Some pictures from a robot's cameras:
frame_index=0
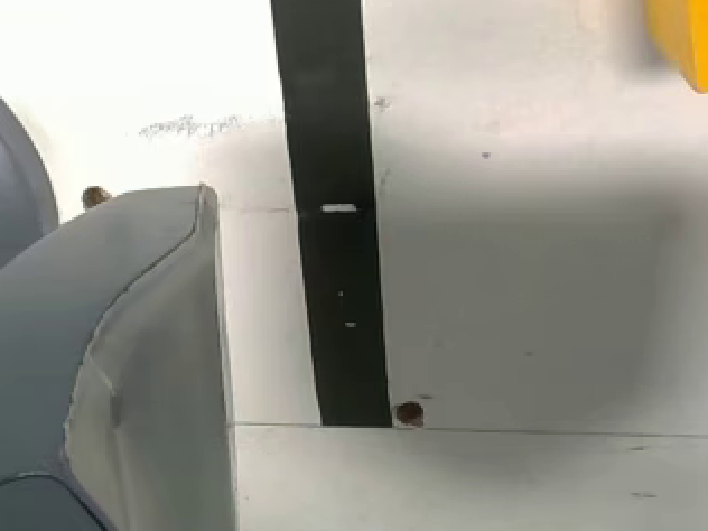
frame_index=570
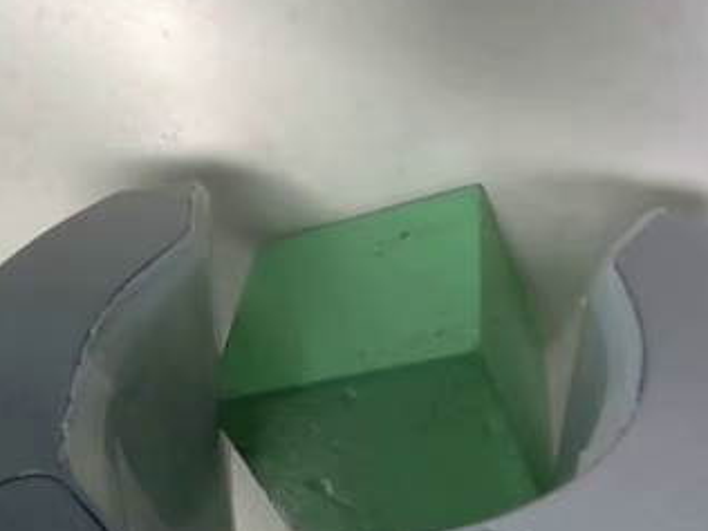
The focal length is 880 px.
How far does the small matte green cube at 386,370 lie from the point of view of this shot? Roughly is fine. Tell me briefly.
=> 12 centimeters, roughly.
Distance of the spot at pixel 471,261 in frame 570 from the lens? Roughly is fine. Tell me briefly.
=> 13 centimeters from the camera.
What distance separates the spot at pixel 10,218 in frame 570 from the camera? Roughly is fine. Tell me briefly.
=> Depth: 16 centimeters.
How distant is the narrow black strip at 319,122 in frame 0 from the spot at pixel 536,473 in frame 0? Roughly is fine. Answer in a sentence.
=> My estimate is 12 centimeters.
